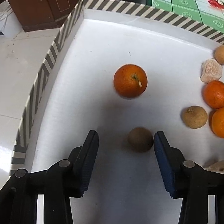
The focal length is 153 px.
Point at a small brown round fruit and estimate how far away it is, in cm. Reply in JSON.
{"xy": [140, 139], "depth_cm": 13.0}
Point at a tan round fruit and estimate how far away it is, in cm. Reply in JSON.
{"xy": [194, 113], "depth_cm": 13.6}
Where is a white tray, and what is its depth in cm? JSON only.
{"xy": [152, 51], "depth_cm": 17.8}
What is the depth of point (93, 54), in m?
0.167
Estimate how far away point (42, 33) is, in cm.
120.7
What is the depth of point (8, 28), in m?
1.086
